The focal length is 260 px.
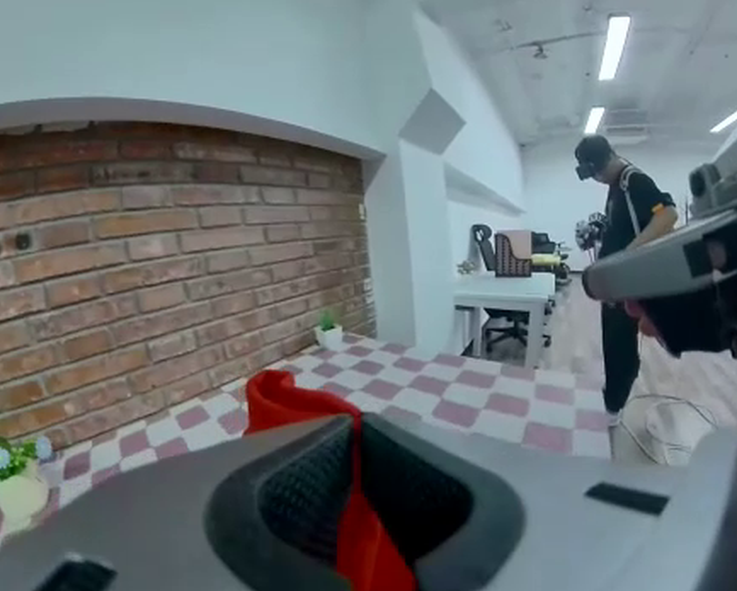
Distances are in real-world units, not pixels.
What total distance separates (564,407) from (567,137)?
20.291 feet

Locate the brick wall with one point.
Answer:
(97, 285)

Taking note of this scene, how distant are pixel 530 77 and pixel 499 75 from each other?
0.442 m

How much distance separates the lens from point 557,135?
4118 millimetres

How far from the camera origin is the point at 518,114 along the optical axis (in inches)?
135.42

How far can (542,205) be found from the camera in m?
4.705

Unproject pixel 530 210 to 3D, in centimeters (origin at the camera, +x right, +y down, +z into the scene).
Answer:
(347.7, -180.2, 489.1)

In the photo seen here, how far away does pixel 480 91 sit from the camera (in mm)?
2253

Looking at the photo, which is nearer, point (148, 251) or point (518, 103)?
point (148, 251)

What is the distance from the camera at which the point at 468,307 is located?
4.791 ft

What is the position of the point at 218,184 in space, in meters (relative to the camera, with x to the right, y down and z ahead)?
(-0.386, -0.288, 0.572)

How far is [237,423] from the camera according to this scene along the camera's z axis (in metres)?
0.464

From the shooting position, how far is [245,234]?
0.648m

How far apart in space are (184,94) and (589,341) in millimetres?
3379

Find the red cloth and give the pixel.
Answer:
(370, 539)

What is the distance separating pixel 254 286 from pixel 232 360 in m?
0.213

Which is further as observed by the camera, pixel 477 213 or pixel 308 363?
pixel 477 213

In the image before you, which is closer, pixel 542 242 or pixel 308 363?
pixel 308 363

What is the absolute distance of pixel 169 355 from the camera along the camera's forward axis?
1.646 ft
